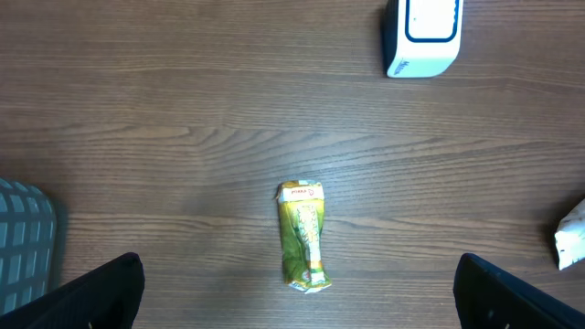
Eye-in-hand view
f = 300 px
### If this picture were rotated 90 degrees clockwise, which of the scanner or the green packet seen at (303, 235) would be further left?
the green packet

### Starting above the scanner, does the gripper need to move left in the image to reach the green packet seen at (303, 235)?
yes

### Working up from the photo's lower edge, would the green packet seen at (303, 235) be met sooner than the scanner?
yes

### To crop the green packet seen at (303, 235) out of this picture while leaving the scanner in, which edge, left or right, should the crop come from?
left

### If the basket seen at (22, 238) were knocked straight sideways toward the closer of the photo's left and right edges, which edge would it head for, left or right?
left

